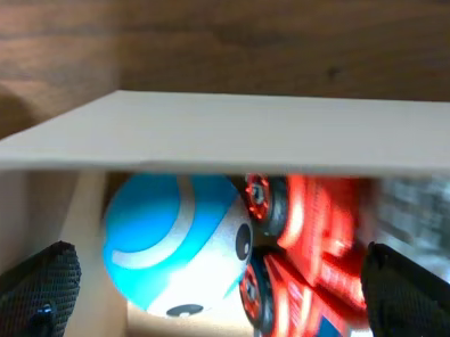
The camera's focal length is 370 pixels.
What's the remaining forward stroke to the red toy vehicle, in inches?
The red toy vehicle: 1.4 in.
What's the remaining forward stroke to the blue ball, in inches?
The blue ball: 0.8 in.
How far to the left or right of where the gripper is pointing is the red toy vehicle, in inches?
Probably 1.3 in to the right.
